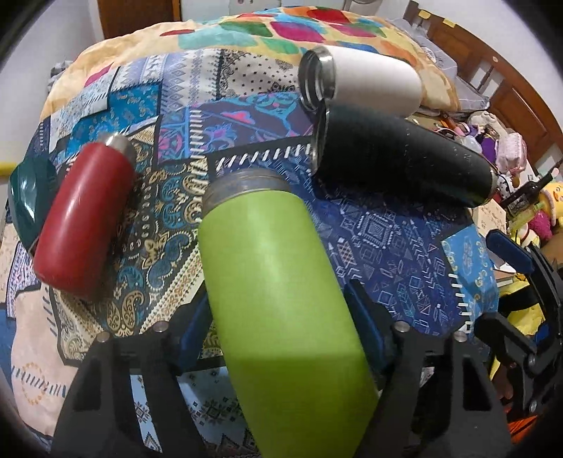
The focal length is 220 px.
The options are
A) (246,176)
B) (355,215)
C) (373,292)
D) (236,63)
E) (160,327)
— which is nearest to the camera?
(160,327)

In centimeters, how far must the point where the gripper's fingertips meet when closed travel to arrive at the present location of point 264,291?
6.1

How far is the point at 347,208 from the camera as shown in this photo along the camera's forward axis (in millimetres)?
163

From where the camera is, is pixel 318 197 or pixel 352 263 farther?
pixel 318 197

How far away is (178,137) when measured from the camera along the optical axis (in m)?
0.187

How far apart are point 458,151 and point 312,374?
0.195m

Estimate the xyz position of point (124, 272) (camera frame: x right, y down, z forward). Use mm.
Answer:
(-114, 33, 123)

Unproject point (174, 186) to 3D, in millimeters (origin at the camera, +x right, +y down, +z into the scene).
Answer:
(-88, -33, 159)

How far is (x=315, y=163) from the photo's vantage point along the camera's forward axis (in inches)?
6.14

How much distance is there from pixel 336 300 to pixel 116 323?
0.476 feet

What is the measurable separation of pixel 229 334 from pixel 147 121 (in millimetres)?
247

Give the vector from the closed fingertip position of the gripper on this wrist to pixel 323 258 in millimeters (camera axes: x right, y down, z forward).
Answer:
(17, -22, -42)

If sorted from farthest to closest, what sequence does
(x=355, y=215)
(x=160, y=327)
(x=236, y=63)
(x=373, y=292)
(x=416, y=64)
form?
(x=416, y=64) → (x=236, y=63) → (x=355, y=215) → (x=373, y=292) → (x=160, y=327)

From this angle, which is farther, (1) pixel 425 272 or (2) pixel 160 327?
(1) pixel 425 272

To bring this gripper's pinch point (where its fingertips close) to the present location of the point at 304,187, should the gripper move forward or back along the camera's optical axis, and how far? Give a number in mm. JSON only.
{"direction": "forward", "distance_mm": 37}

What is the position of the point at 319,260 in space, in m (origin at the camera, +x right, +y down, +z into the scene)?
(0.015, 0.013, 0.085)

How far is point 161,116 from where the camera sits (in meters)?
0.201

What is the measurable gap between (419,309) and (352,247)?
0.075 meters

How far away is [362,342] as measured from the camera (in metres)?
0.075

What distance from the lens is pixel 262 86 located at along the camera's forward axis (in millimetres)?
376

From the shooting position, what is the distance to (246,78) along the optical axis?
356mm

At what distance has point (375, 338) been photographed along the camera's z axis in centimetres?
6.8

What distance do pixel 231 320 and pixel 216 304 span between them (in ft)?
0.037

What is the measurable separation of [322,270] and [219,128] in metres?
0.179

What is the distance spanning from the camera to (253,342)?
66 mm

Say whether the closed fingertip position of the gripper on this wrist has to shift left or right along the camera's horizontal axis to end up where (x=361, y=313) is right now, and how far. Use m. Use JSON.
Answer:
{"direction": "right", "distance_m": 0.034}

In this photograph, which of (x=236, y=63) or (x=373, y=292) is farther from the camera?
(x=236, y=63)
